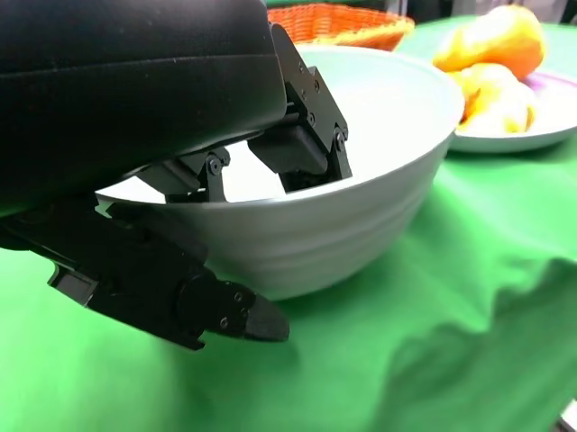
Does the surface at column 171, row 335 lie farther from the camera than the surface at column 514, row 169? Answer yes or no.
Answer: No.
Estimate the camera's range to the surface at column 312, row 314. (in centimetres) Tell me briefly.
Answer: Somewhere near 18.6 centimeters.
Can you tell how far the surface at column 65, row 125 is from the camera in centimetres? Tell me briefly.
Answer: 6.2 centimeters.
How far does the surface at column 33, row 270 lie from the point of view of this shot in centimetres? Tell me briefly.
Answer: Somewhere near 21.9 centimeters.
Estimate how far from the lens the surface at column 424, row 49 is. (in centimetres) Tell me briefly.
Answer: 58.5 centimeters.
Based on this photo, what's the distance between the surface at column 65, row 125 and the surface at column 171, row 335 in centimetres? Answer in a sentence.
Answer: It's about 6.4 centimeters.
